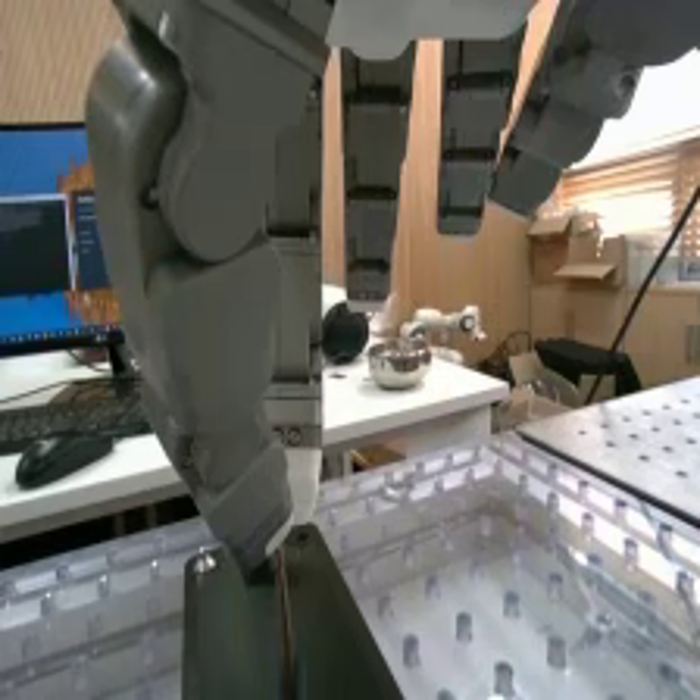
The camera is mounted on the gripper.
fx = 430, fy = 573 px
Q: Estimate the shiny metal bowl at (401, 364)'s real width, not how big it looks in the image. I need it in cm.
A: around 10.3cm
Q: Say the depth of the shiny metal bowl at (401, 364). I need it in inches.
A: around 28.6in
